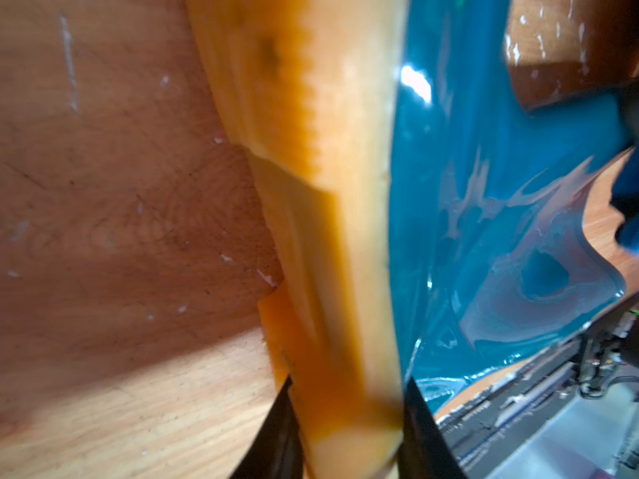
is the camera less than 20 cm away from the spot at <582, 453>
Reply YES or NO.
NO
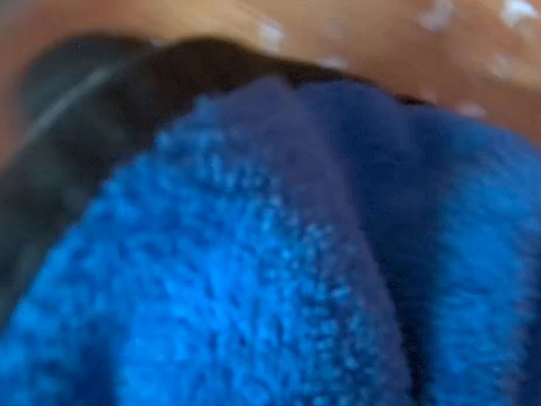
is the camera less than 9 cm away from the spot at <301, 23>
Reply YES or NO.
NO
